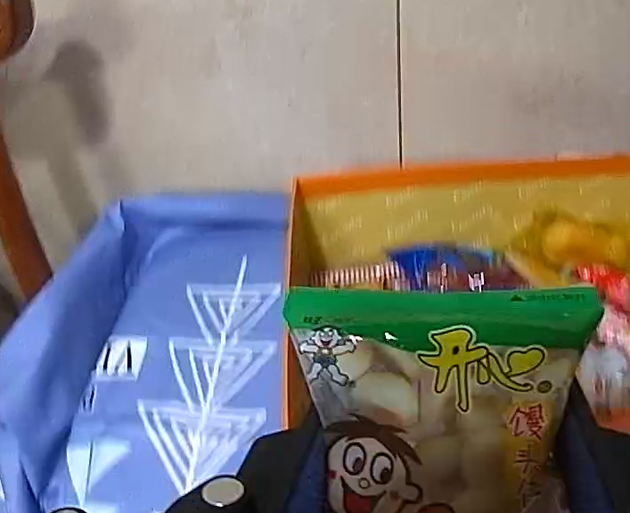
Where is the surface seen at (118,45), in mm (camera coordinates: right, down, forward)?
(-187, -185, 452)

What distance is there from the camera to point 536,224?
0.406 metres

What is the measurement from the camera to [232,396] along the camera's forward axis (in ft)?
1.347

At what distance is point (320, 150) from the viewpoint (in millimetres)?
517

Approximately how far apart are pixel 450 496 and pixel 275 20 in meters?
0.415

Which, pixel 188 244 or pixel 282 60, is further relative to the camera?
pixel 188 244

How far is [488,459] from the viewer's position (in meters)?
0.096

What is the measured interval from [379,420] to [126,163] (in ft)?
1.659

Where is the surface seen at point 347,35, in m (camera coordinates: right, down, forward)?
(0.020, -0.184, 0.434)

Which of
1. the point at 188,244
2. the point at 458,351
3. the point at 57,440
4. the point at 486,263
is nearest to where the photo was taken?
the point at 458,351

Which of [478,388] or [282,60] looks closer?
[478,388]

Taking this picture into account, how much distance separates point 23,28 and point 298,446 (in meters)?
0.352

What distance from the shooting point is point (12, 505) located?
42.6cm

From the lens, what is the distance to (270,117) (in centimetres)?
49.6

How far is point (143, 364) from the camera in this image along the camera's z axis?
1.452ft

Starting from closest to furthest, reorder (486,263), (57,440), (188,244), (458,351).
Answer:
(458,351), (486,263), (57,440), (188,244)

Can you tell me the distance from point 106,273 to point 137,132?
14.0cm

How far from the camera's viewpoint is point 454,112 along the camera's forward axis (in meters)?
0.475

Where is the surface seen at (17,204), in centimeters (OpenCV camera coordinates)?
(-24.2, -3.9, 39.2)

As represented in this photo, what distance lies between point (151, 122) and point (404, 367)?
472mm

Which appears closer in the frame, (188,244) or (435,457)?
(435,457)

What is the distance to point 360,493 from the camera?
10.0 centimetres

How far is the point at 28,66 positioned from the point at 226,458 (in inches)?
15.86
